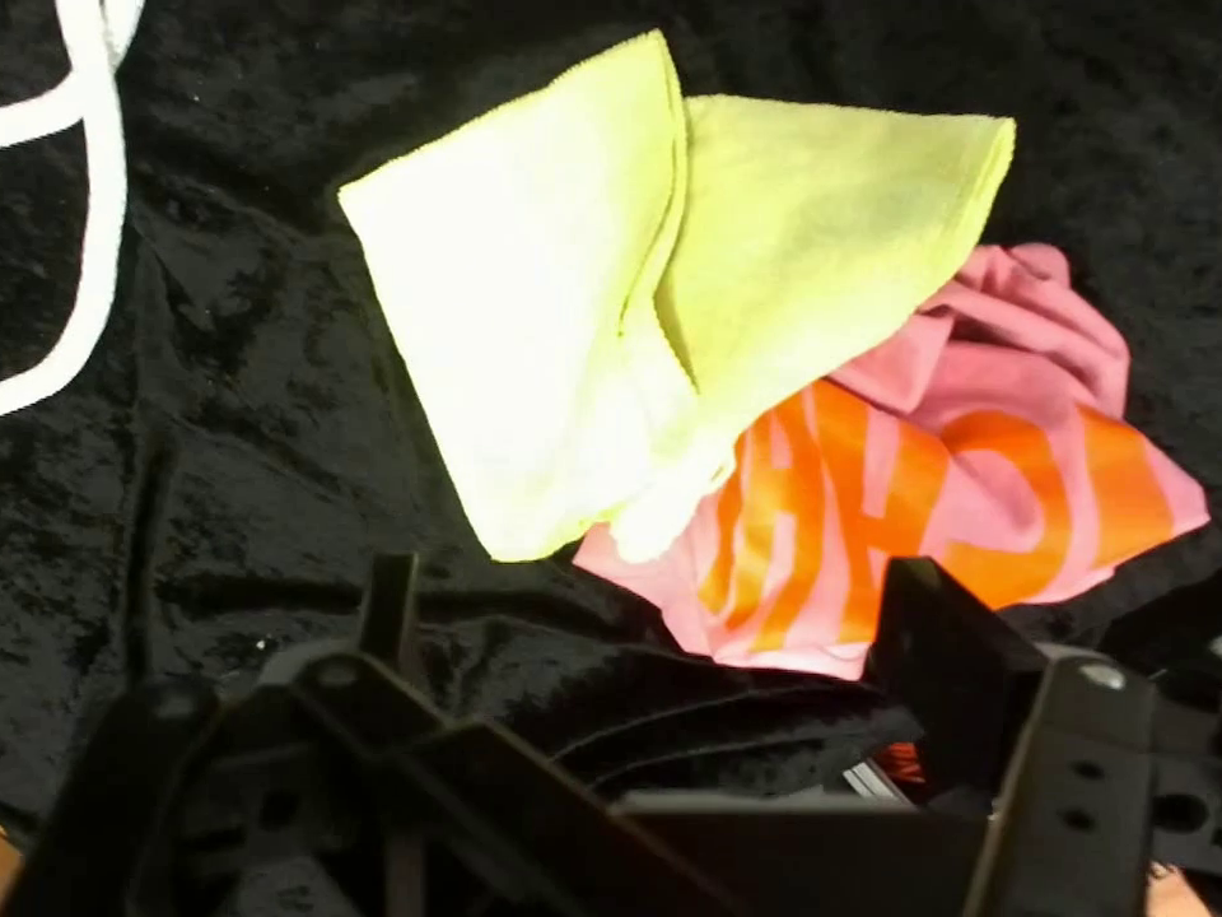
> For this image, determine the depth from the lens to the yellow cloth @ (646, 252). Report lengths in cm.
29.8 centimeters, roughly.
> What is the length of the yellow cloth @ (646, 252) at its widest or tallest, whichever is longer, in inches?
That's around 8.3 inches.
